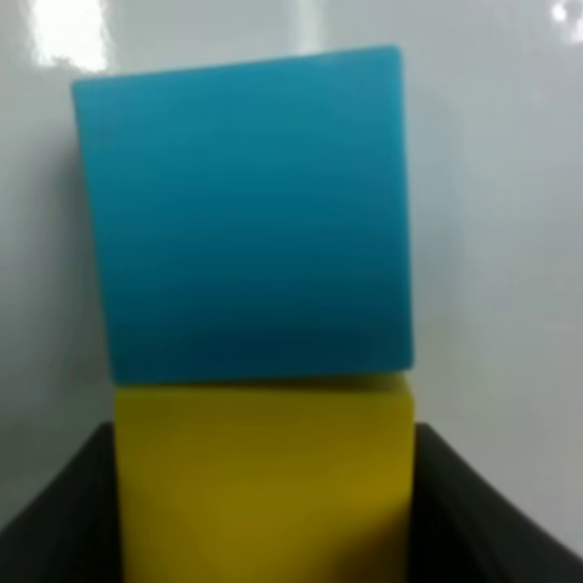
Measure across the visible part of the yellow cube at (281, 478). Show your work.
True size ~ 3.9 cm
Edges: (118, 478), (412, 478)
Size in the image = 412 - 118 = 294 px
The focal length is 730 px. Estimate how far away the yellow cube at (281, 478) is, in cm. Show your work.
Depth = focal length * true size / size in the image = 730 * 3.9 / 294 = 9.7 cm
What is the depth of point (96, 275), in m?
0.14
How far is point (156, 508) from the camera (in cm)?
10.0
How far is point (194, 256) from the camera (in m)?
0.09
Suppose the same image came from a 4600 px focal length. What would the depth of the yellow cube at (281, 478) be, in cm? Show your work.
Depth = focal length * true size / size in the image = 4600 * 3.9 / 294 = 61.0 cm
